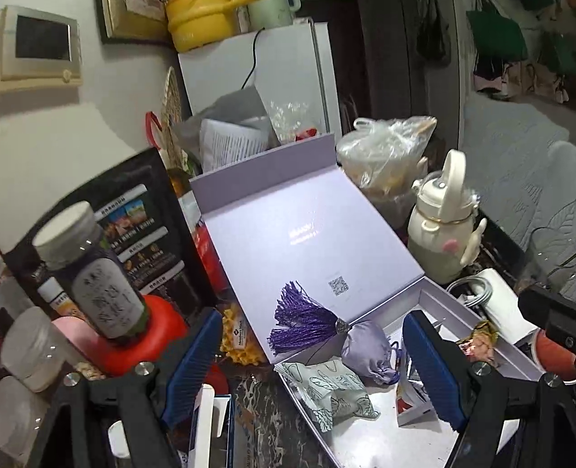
**What's farther from the viewpoint: the surface at <279, 246> or the surface at <436, 445>? Reply in plain English.**
Out of the surface at <279, 246> and the surface at <436, 445>, the one further from the camera is the surface at <279, 246>.

**Is distance camera to the surface at <143, 322> smaller than 20 inches? Yes or no?**
Yes

**At what distance from the camera does the surface at <221, 74> appear? Reply in plain English.**
Relative to the camera, the surface at <221, 74> sits at a depth of 31.2 inches.

**Estimate the camera's range to the surface at <176, 63>. Reply in plain English.**
The camera sees the surface at <176, 63> at a depth of 36.2 inches.

